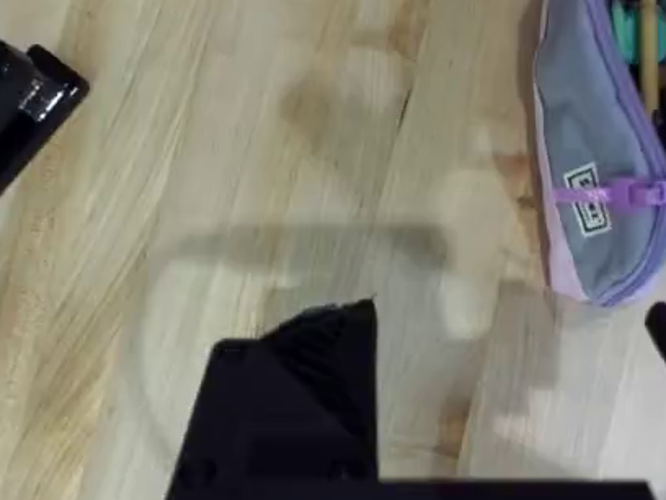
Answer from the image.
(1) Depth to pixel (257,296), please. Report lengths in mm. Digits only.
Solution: 388
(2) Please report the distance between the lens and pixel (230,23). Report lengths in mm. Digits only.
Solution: 405
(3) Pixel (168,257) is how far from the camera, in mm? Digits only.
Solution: 392
